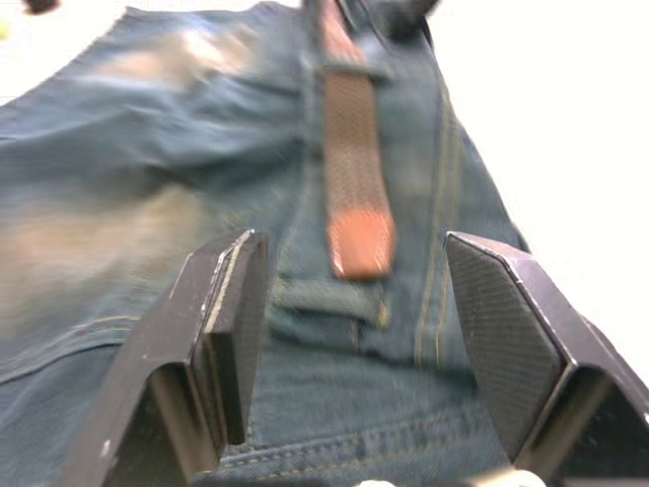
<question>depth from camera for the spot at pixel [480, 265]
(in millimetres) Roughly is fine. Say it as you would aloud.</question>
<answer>eighty-five millimetres</answer>
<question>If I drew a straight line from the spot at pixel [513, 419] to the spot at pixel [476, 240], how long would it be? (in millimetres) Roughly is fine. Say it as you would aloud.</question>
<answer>thirty-nine millimetres</answer>
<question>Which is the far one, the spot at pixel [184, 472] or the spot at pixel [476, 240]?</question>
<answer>the spot at pixel [476, 240]</answer>
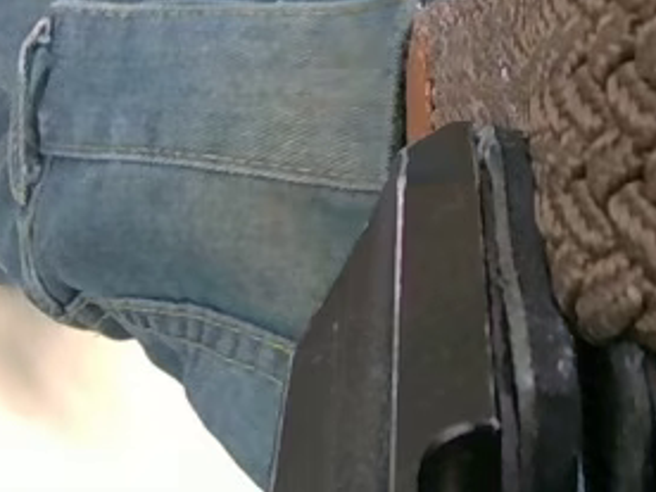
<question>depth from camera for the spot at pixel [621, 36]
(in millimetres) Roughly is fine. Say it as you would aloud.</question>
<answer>fifty-nine millimetres</answer>
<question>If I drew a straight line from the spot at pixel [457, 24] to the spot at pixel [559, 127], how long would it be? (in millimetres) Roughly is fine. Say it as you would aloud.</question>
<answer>forty-five millimetres</answer>
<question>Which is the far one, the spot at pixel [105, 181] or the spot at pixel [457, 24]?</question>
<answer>the spot at pixel [105, 181]</answer>
